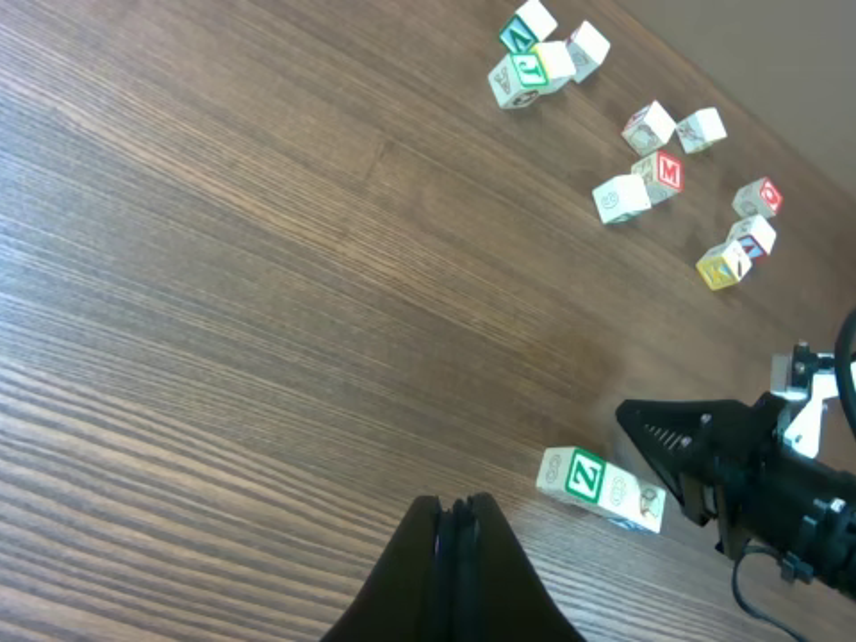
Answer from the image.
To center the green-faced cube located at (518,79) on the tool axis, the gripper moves four centimetres to the right and five centimetres up.
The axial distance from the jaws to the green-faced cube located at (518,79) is thirty-nine centimetres.
